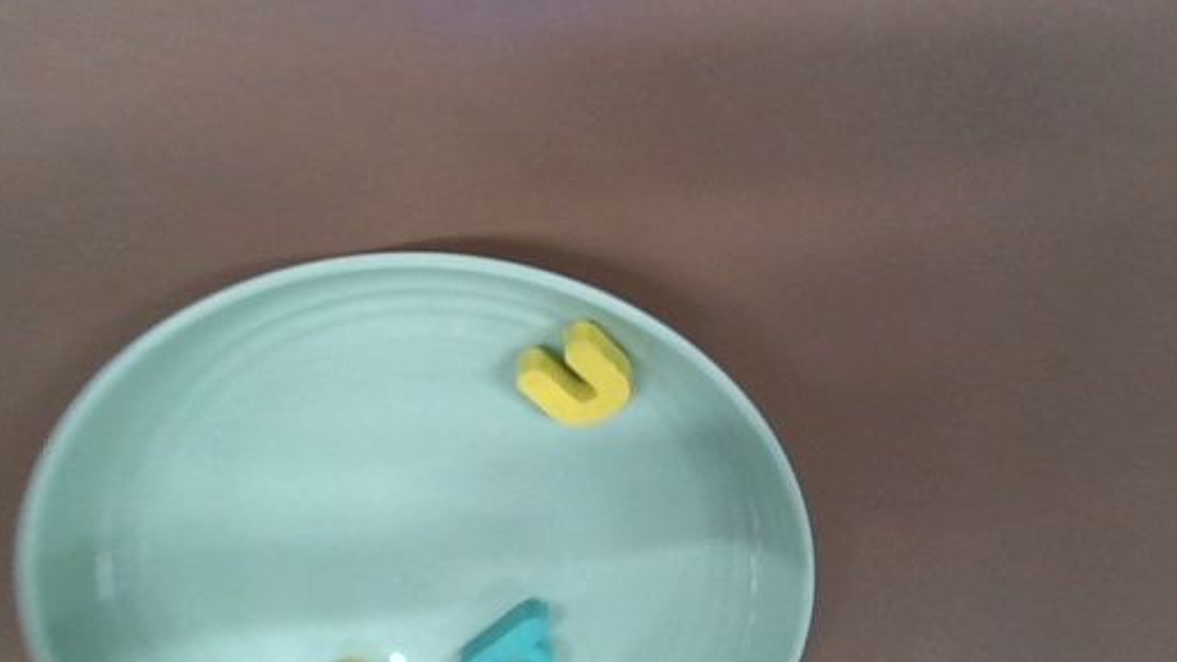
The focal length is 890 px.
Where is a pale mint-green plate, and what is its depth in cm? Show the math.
Position in the image: (309, 475)
Opposite edges: (19, 569), (810, 569)
Size in pixels = 810 - 19 = 791 px
Physical size ≈ 19.3 cm
Depth = focal length × physical size / size in pixels = 890 × 19.3 / 791 = 21.7 cm
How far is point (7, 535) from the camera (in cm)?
23.2
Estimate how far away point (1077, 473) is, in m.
0.25
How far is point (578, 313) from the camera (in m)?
0.20
